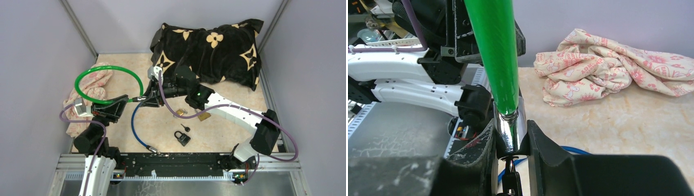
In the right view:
Operator: How far off are the gripper fingertips from the barrel located at column 510, row 130?
Robot: ~0.033 m
